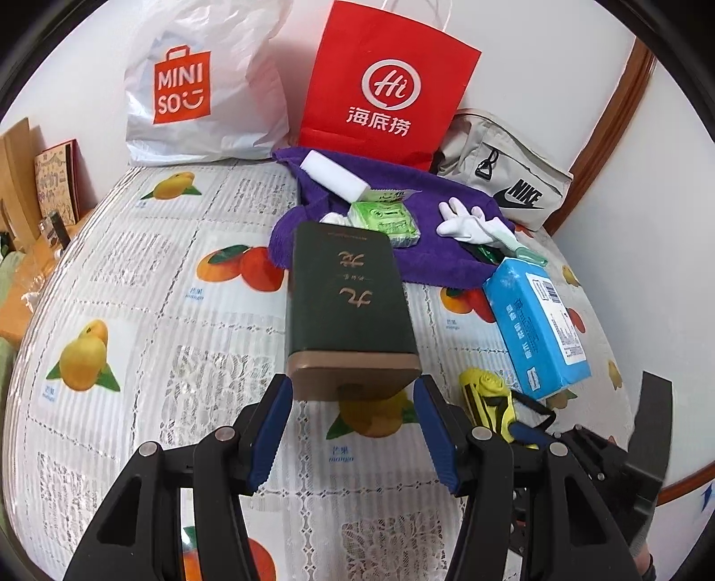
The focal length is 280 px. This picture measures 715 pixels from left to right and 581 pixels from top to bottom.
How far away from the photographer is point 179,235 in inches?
9.18

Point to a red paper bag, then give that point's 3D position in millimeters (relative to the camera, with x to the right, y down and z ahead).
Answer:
(384, 85), at (44, -321, 293)

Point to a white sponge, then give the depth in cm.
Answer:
(333,179), 28.5 cm

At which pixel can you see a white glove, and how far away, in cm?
(468, 224), 34.1 cm

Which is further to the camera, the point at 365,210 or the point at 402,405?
the point at 365,210

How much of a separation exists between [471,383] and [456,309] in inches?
3.79

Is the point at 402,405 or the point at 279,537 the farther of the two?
the point at 402,405

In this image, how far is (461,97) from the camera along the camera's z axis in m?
0.305

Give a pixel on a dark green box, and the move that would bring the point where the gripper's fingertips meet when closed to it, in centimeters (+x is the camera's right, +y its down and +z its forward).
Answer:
[348, 304], offset (-0.2, -3.8, 3.5)

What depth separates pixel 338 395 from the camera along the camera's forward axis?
7.10 inches

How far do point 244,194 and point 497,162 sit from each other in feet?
1.403

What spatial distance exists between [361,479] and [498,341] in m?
0.212

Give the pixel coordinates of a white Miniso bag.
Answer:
(196, 90)

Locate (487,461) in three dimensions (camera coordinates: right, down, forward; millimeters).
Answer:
(37, 42, 61)

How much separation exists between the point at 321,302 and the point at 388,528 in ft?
0.531

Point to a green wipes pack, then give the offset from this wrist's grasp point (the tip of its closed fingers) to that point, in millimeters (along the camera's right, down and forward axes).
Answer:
(386,221), offset (35, -128, 147)

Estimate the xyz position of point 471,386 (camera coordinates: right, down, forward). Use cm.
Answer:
(10.0, 6.4, 21.1)

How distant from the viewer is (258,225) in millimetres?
269

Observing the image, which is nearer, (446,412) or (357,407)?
(446,412)

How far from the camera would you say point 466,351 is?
0.256 m

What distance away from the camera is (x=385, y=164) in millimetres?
372

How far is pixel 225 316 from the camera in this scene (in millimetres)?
203

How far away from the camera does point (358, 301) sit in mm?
169
